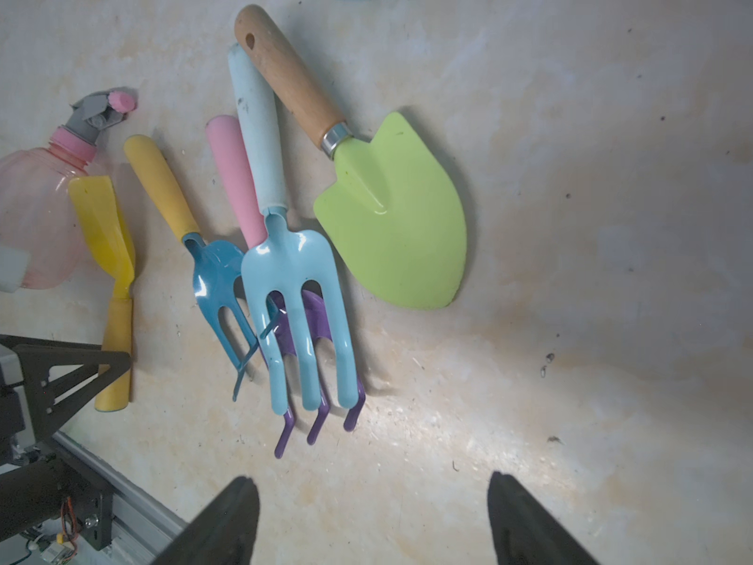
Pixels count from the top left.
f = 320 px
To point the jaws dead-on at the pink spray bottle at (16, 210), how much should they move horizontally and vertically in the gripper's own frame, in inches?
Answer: 12.0 left; 1.3 up
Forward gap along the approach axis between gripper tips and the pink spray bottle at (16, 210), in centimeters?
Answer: 20.7
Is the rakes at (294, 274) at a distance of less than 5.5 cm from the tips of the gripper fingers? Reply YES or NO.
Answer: NO
